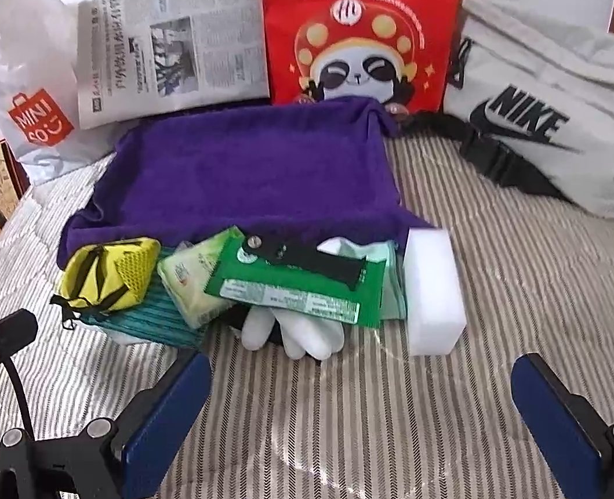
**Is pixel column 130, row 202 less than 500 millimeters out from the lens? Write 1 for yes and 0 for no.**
1

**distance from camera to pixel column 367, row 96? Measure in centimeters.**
It's about 40.9 centimeters away.

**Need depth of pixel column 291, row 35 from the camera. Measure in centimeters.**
The camera is 37.7 centimeters from pixel column 291, row 35.

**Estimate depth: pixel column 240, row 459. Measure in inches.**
The depth is 8.1 inches.

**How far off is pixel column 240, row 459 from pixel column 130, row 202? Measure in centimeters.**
31.3 centimeters or so.

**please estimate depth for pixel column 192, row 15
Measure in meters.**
0.358 meters.

